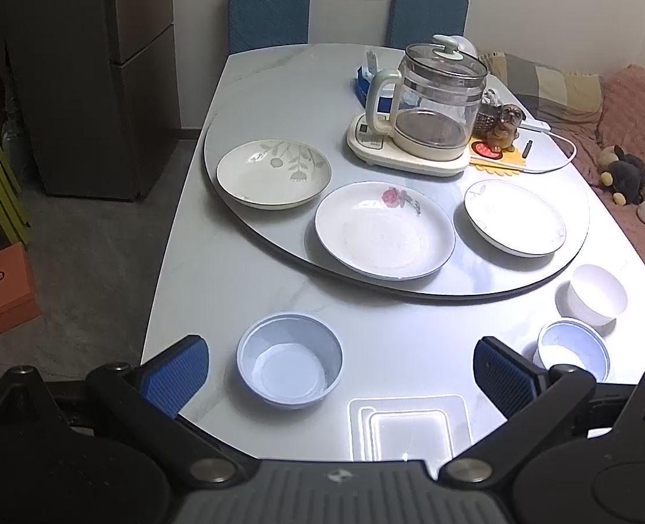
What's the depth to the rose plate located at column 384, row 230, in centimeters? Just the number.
65.1

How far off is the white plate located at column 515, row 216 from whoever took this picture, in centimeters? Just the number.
74.3

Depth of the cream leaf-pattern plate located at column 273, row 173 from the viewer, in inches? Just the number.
30.5

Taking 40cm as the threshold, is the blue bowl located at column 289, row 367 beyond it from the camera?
Yes

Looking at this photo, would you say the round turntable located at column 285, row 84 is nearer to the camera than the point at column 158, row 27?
Yes

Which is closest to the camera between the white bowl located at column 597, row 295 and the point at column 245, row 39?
white bowl located at column 597, row 295

